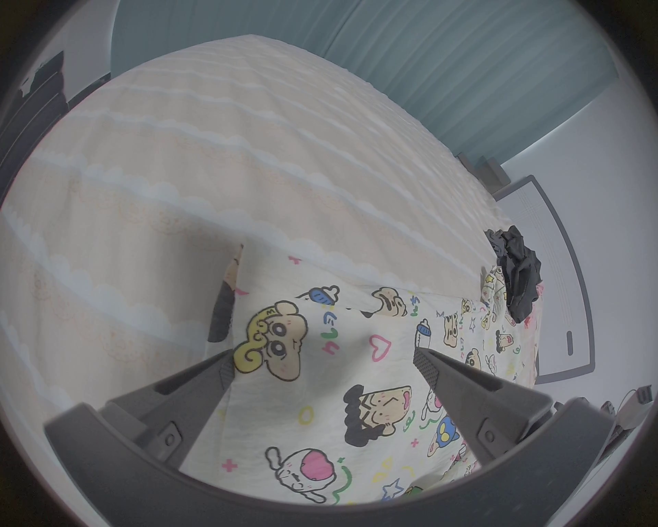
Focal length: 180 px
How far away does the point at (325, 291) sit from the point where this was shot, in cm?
about 12.3 cm

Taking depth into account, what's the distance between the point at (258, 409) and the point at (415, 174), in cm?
about 40.4 cm

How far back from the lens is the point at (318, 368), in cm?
about 10.3 cm

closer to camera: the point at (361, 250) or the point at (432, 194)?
the point at (361, 250)

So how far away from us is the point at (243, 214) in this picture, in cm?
about 11.6 cm

